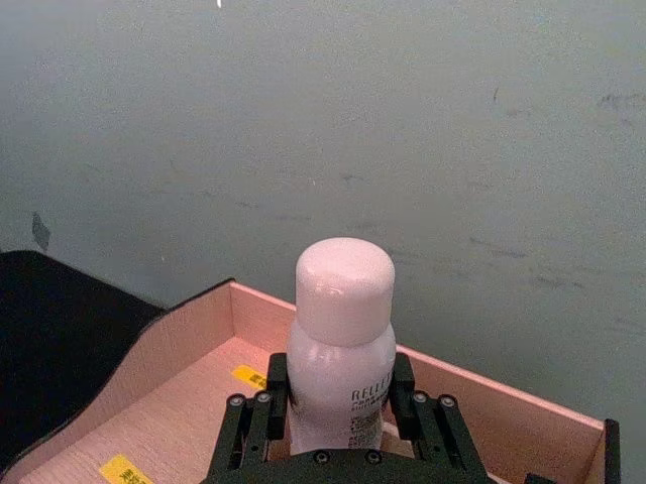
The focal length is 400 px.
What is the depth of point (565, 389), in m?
0.297
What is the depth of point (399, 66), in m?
0.281
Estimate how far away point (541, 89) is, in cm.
24.1
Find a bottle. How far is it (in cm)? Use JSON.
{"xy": [341, 333], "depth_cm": 12.7}
